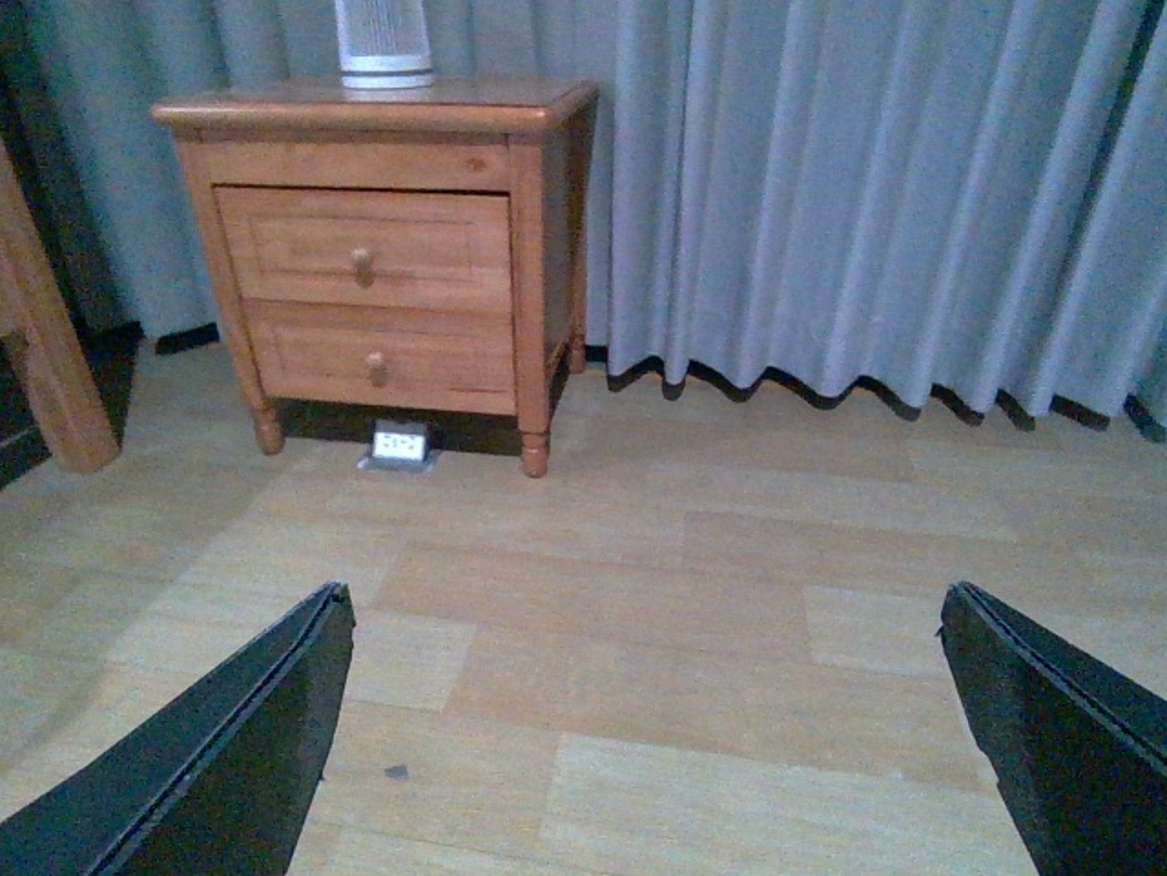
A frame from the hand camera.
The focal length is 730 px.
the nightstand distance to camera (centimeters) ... 89.7
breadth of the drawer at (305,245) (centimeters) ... 14.1
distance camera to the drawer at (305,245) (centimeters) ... 91.2
